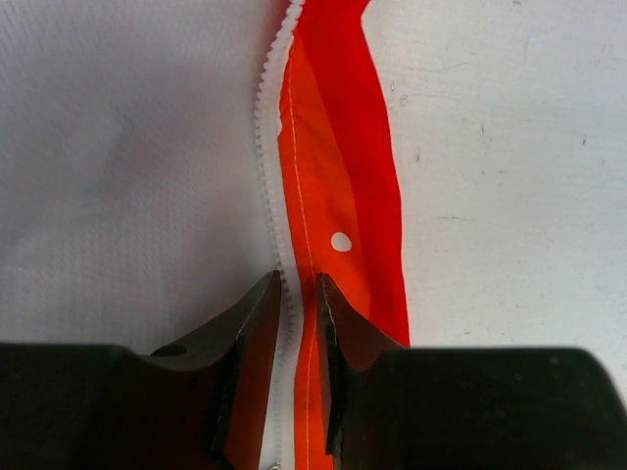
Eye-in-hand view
The distance from the camera to the zipper teeth seen at column 266, row 147 comes out to 13.5 cm.
The spot at column 216, row 175 appears at a camera distance of 13.5 cm.
The scene depth at the spot at column 594, row 234 is 18.6 cm.
The depth of the spot at column 297, row 419 is 16.8 cm.
Of the spot at column 76, row 341 and the spot at column 368, row 312, the shallower in depth is the spot at column 76, row 341.
The picture puts the spot at column 75, row 100 at a depth of 11.8 cm.
The zipper teeth seen at column 266, row 147 and the spot at column 75, row 100 are 6.1 cm apart.
